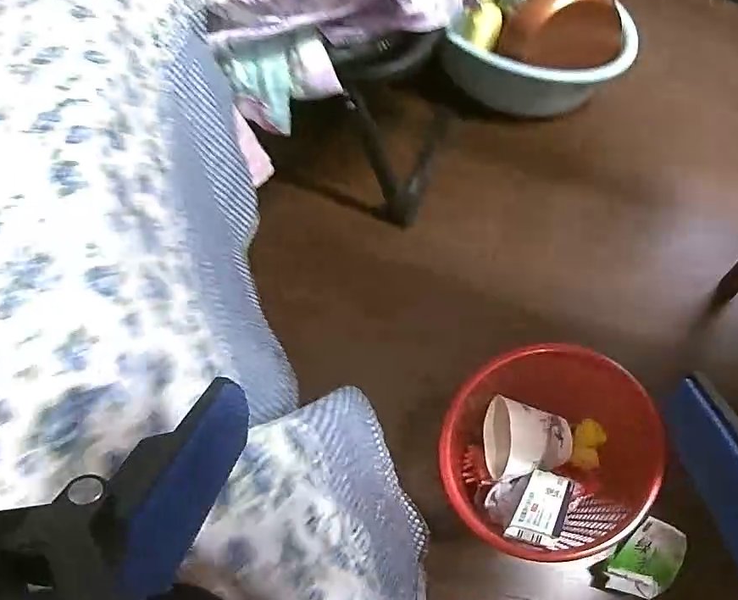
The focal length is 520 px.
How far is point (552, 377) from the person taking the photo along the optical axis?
50.7cm

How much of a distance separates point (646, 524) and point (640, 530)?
0.036 ft

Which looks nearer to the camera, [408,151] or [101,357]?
[101,357]

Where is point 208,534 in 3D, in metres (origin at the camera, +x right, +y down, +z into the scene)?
(-0.057, 0.081, 0.162)

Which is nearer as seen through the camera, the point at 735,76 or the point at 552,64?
the point at 552,64

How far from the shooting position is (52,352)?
6.24 inches

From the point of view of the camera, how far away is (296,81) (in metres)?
0.53

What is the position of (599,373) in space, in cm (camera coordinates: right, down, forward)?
(22.2, 7.6, 47.2)

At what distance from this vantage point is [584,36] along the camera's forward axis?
2.362ft

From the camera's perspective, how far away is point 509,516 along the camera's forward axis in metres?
0.48

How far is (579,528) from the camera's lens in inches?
18.10

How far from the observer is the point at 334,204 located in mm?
801

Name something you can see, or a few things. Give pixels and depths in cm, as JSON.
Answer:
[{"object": "red basket", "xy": [628, 396], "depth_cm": 45.7}, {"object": "white medicine box", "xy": [538, 504], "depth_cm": 43.3}, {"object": "yellow scrap", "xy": [590, 442], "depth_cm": 50.9}, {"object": "brown pan", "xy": [543, 57], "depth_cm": 72.8}, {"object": "paper cup", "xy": [526, 438], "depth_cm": 48.8}]

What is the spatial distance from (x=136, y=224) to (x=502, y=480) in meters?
0.41

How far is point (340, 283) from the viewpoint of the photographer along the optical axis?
2.425 feet

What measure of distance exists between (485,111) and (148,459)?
890mm

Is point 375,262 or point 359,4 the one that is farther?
point 375,262

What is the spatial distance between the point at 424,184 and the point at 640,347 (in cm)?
41.0
